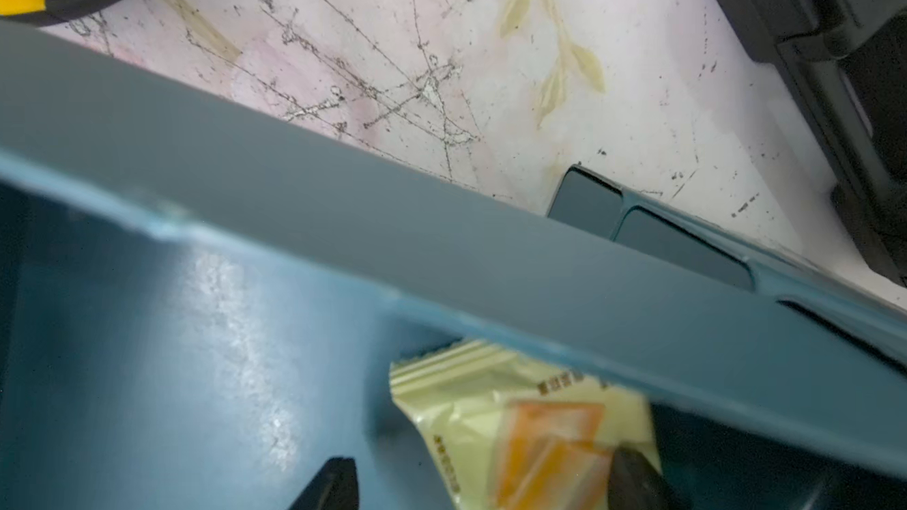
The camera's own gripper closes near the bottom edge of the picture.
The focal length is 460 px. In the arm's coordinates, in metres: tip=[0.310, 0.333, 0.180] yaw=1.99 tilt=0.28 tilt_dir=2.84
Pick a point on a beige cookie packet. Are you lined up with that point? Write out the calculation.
Beige cookie packet: at (522, 427)
Spot straight below the gripper: (480, 483)
Gap right in the image ≈ 0.008 m
Gap up in the image ≈ 0.012 m
Image right, in the arm's axes = (cos(yaw), sin(yaw)) = (cos(1.99), sin(1.99)) = (-0.407, 0.913)
Image up, in the arm's axes = (-sin(yaw), cos(yaw)) = (-0.913, -0.407)
Move = gap right · image right + gap up · image up = 0.008 · (-0.407, 0.913) + 0.012 · (-0.913, -0.407) = (-0.014, 0.002) m
Goal = tip + move = (0.310, 0.333) + (-0.014, 0.002) = (0.296, 0.335) m
Length of the move = √((-0.014)² + 0.002²) = 0.014 m
Lined up (within 0.02 m)? 0.014 < 0.02, so yes
